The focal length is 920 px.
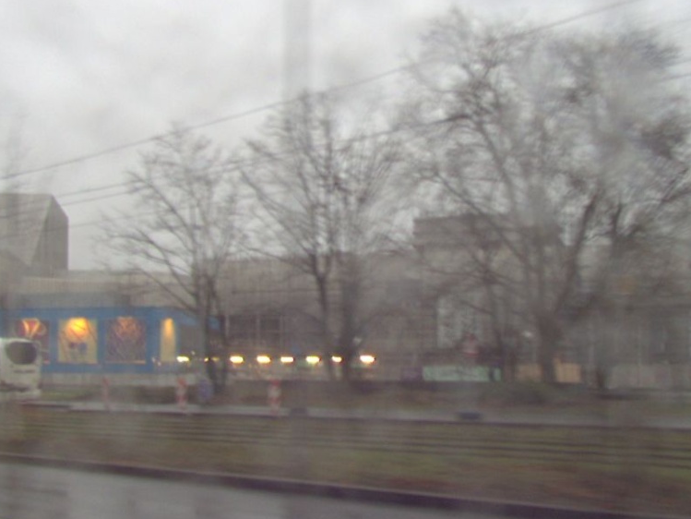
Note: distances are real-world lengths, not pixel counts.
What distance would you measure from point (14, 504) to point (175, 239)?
107 feet

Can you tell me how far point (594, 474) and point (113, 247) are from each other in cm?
4213

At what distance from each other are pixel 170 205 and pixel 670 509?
136 feet

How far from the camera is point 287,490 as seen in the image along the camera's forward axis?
10.3m

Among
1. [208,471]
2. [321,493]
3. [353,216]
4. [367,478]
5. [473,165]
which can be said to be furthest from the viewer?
[473,165]

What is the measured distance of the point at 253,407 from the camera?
4484 centimetres

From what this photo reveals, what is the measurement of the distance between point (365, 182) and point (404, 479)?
3905 cm

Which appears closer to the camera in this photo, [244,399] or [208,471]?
[208,471]

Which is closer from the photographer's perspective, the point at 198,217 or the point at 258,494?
the point at 258,494

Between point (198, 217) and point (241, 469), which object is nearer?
point (241, 469)

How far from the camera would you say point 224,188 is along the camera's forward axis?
45736mm

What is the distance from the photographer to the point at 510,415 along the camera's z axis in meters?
36.0

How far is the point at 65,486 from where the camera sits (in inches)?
445

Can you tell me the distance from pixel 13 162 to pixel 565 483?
1154 cm

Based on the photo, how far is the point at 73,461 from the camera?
13.2m

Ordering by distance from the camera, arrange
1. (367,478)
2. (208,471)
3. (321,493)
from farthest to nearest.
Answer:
(208,471) > (367,478) > (321,493)

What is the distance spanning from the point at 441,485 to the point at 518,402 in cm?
3332

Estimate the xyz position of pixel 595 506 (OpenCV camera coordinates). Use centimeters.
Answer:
(233, 224, 851)

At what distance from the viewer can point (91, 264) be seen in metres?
49.8

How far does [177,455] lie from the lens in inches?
570

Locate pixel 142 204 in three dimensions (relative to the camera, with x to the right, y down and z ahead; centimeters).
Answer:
(-1086, -280, 4920)

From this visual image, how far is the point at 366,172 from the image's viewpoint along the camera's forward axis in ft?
169

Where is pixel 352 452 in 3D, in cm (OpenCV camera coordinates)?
(11, 309, 1504)
